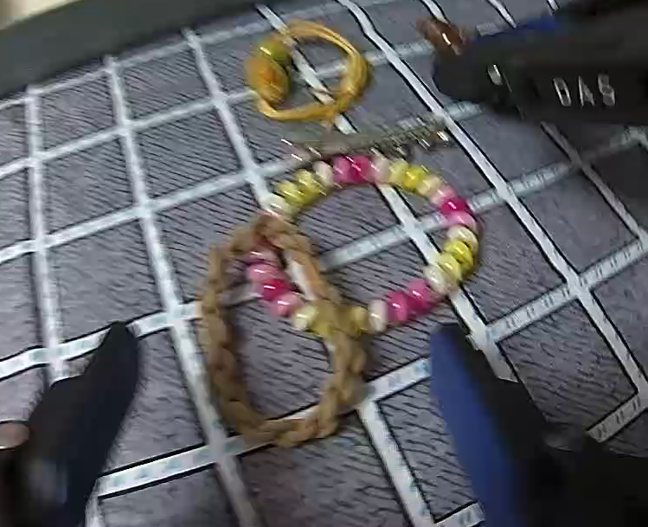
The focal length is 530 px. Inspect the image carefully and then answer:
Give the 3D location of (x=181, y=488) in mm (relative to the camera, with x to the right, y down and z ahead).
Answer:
(-35, 59, 126)

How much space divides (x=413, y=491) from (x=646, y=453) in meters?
0.07

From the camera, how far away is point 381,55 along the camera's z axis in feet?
0.72

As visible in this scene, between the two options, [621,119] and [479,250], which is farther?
[479,250]

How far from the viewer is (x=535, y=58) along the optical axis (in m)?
0.13

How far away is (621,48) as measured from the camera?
10.1 centimetres

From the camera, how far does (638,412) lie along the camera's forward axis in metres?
0.14

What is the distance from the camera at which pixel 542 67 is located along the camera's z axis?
0.409 feet

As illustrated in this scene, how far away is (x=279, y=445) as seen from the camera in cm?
13.3

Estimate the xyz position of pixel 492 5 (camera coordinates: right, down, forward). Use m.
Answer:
(0.092, -0.133, 0.249)

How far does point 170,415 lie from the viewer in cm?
13.7

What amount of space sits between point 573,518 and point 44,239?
0.563ft

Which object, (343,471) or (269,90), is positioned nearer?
(343,471)

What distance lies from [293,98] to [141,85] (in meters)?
0.07

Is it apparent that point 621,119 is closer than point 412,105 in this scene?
Yes

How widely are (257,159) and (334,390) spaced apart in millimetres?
89

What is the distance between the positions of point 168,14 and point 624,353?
0.755ft

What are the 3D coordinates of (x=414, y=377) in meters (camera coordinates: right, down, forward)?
(0.025, 0.032, 0.144)

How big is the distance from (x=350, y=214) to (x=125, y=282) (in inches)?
2.97

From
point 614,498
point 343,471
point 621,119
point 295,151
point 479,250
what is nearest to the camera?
point 614,498

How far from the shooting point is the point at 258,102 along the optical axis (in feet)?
0.65

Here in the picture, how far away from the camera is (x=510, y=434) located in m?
0.08

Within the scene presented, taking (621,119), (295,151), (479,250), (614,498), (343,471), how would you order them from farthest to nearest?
(295,151) → (479,250) → (343,471) → (621,119) → (614,498)
